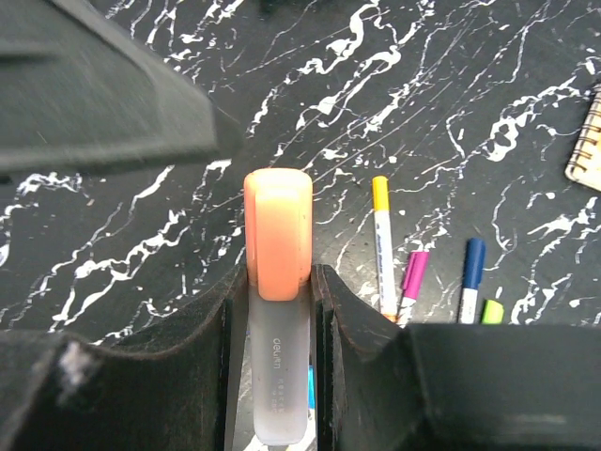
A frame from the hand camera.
Input: Give me the depth of the spot at [387, 253]. Measure in cm.
Output: 30.7 cm.
Input: Measure the spot at [423, 180] to the spot at [524, 251], straight line. Measure in cm.
Output: 10.1 cm.
Input: Quick one: depth of the spot at [44, 89] in cm?
Output: 7.6 cm.
Input: The spot at [508, 215] is how far from the camera in cm?
Output: 31.2 cm.
Input: What depth would a depth sensor at the camera report for the spot at [114, 245] in cm?
Output: 34.1 cm.
Input: Quick one: depth of the spot at [423, 180] in cm?
Output: 32.4 cm.
Input: Quick one: depth of the spot at [224, 326] in cm?
Output: 10.8 cm.
